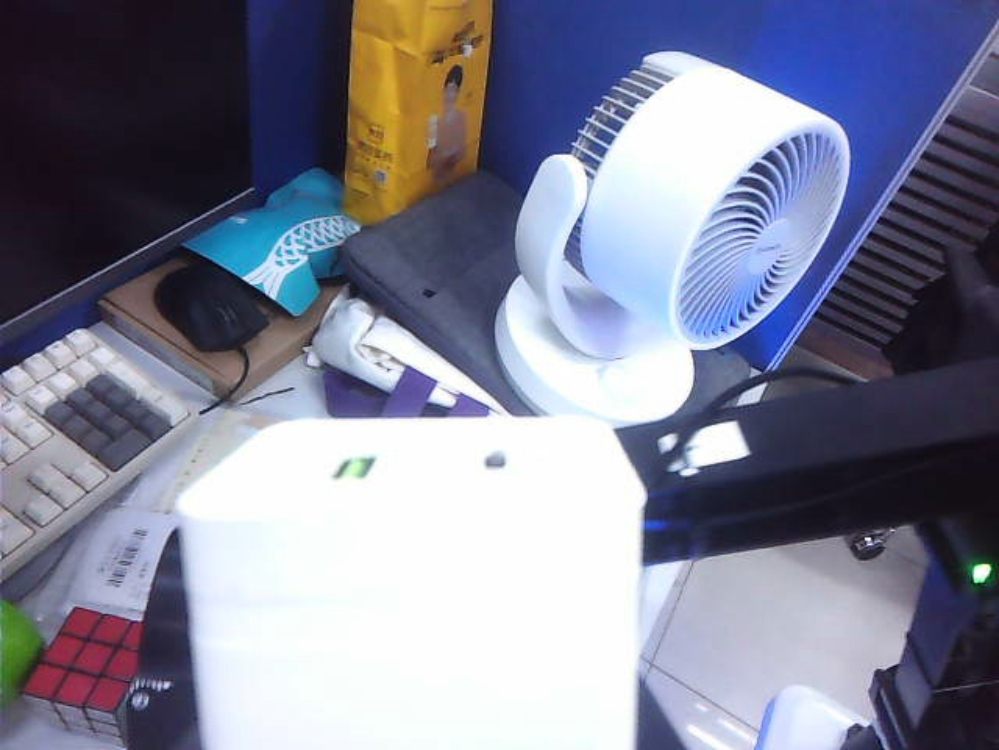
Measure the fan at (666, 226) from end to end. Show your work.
True span ≈ 32.1 cm
Edges: (517, 389), (785, 97)
Apparent span = sqrt((785 - 517)^2 + (389 - 97)^2) = 396 px
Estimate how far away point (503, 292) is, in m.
0.753
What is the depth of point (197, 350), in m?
0.673
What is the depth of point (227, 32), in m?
0.502
